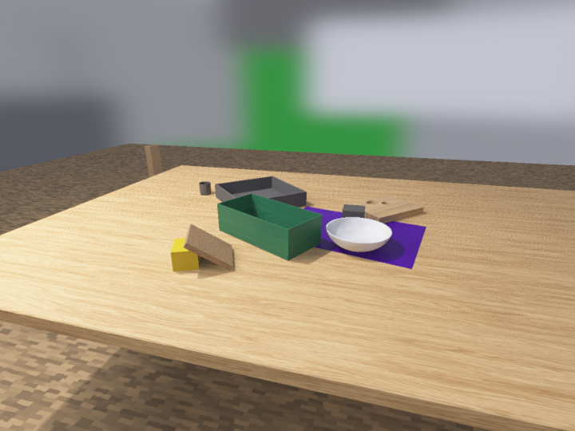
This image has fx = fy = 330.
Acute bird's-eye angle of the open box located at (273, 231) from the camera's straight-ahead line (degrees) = 48°
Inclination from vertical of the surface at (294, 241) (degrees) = 0°
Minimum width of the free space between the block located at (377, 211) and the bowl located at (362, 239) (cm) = 8.4 cm
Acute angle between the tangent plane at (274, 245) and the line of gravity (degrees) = 0°
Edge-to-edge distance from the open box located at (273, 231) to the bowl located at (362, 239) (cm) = 1.1 cm
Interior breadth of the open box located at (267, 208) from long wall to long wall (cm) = 11.9 cm
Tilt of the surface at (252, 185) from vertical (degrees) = 0°
